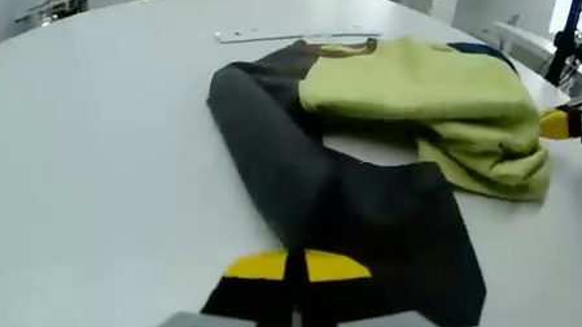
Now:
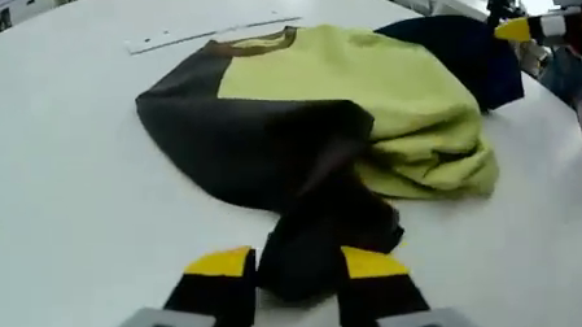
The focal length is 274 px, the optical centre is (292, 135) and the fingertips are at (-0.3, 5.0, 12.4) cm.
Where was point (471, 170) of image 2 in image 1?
[532, 167]
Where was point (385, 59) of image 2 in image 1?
[460, 68]
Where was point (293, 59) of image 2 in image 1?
[375, 62]
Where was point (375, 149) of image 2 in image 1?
[444, 135]
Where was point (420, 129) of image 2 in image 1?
[487, 117]
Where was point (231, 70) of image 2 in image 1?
[316, 67]
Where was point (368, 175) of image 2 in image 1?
[437, 161]
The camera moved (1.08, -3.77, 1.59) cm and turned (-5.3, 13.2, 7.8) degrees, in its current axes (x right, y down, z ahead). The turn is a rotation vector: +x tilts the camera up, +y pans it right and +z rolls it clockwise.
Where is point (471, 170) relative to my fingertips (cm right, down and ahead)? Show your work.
Same point in image 1: (532, 167)
Lens distortion: too large to triangulate
Depth by eye ≈ 17.2 cm
Right of the camera ≈ 13.4 cm
Down from the camera ≈ 2.6 cm
From the fingertips = (right, down, depth) − fingertips = (13.4, 2.6, 17.2) − (-0.3, 5.0, 12.4) = (13.7, -2.4, 4.8) cm
Is that point where the fingertips would close? no
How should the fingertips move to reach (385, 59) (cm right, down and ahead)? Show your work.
Same point in image 1: (460, 68)
Lens distortion: too large to triangulate
Depth by eye ≈ 25.0 cm
Right of the camera ≈ 9.2 cm
Down from the camera ≈ -7.5 cm
From the fingertips = (right, down, depth) − fingertips = (9.2, -7.5, 25.0) − (-0.3, 5.0, 12.4) = (9.5, -12.5, 12.6) cm
Is that point where the fingertips would close? no
